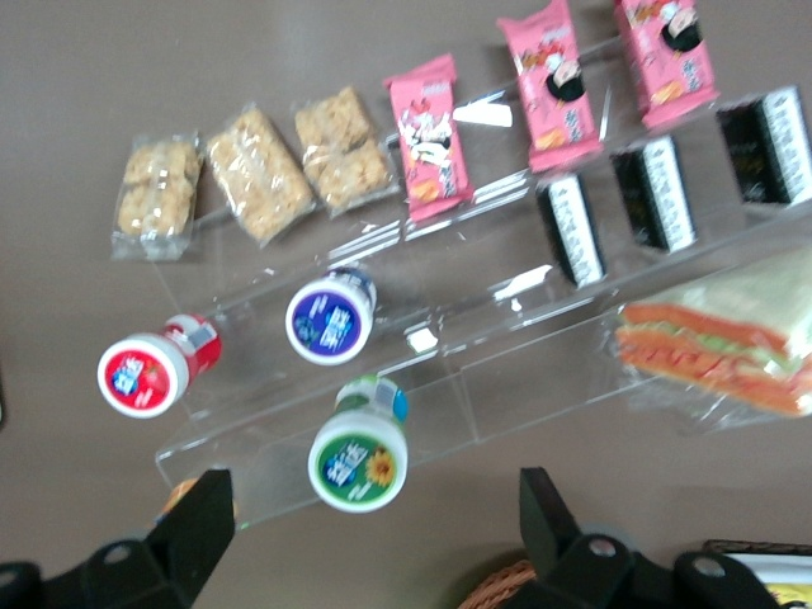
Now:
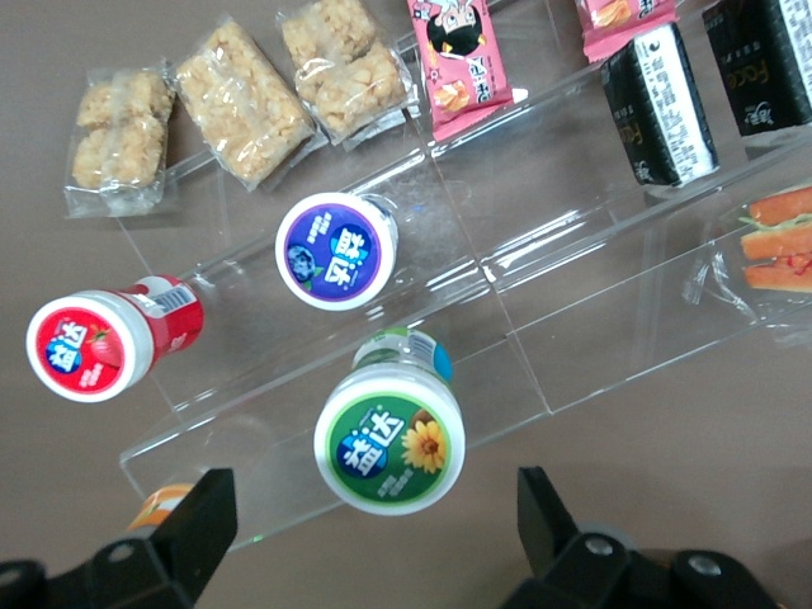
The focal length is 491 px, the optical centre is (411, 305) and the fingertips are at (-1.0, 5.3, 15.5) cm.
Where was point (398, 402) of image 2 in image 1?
[365, 439]
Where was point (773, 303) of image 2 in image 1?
[636, 375]
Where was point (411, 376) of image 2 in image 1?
[375, 421]
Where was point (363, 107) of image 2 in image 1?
[356, 192]
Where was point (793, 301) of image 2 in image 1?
[647, 376]
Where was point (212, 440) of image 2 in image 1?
[226, 447]
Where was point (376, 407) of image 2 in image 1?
[350, 441]
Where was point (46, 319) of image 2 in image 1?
[114, 355]
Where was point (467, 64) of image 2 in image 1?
[438, 167]
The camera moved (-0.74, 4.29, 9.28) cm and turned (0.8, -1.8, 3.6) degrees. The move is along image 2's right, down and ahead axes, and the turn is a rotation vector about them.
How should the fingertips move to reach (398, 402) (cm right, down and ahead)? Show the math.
Match in image 1: (365, 439)
Lens distortion: small
Corrected for the turn = (365, 439) rotated by (-0.8, 1.8, -3.6) degrees = (389, 448)
Shift in y = 448 - 402 = 46 px
Pixels from centre = 448 - 305 = 143 px
Depth = (focal length * move down - pixels from centre * move ahead) / shift = (491 * 4.29 - 143 * 9.28) / 46 = (2106.39 - 1327.04) / 46 = 779.35 / 46 = 16.9 cm
Right of the camera = (x - centre x) * depth / focal length = (398 - 411) * 16.9 / 491 = -0.4 cm
Down from the camera = (y - centre y) * depth / focal length = (402 - 305) * 16.9 / 491 = 3.3 cm
From the fingertips = (right, down, depth) - fingertips = (-0.4, 3.3, 16.9) - (-1.0, 5.3, 15.5) = (0.6, -2.0, 1.4) cm
If I closed now, would that point be between the fingertips? no
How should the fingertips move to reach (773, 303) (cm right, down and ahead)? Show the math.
Match in image 1: (636, 375)
Lens distortion: small
Corrected for the turn = (636, 375) rotated by (-0.8, 1.8, -3.6) degrees = (660, 368)
Shift in x = 660 - 773 = -113 px
Pixels from centre = 660 - 411 = 249 px
Depth = (focal length * move right - pixels from centre * move ahead) / shift = (491 * (-0.74) - 249 * 9.28) / (-113) = (-363.34 - 2310.72) / (-113) = -2674.06 / (-113) = 23.7 cm
Right of the camera ~ 17.7 cm
Down from the camera ~ -0.1 cm
From the fingertips = (right, down, depth) - fingertips = (17.7, -0.1, 23.7) - (-1.0, 5.3, 15.5) = (18.7, -5.4, 8.2) cm
If I closed now, would that point be between the fingertips? no
